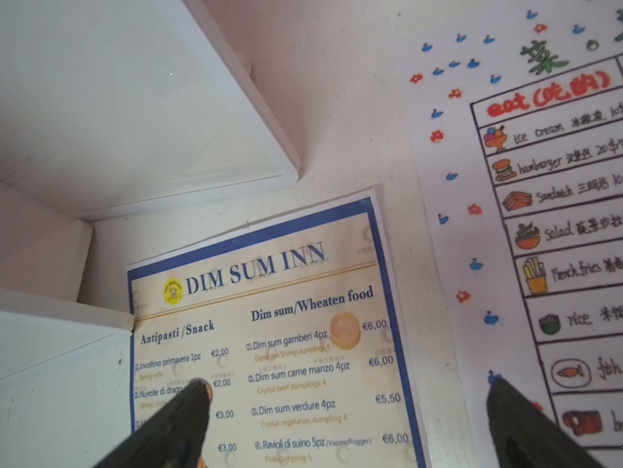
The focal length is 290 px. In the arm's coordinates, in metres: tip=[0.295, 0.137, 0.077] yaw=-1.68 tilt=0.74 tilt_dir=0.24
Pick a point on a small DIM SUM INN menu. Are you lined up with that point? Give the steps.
Small DIM SUM INN menu: at (264, 311)
Going straight down, the gripper lands at: (389, 357)
Error right in the picture ≈ -0.082 m
Error up in the picture ≈ 0.021 m
Picture right, in the arm's axes = (cos(yaw), sin(yaw)) = (cos(-1.68), sin(-1.68)) = (-0.109, -0.994)
Picture up, in the arm's axes = (-sin(yaw), cos(yaw)) = (0.994, -0.109)
Move = error right × picture right + error up × picture up = -0.082 × (-0.109, -0.994) + 0.021 × (0.994, -0.109) = (0.030, 0.079) m
Goal = tip + move = (0.295, 0.137) + (0.030, 0.079) = (0.325, 0.216) m
Distance to move = √(0.030² + 0.079²) = 0.085 m
Lined up (within 0.02 m)? 0.085 ≥ 0.02, so no
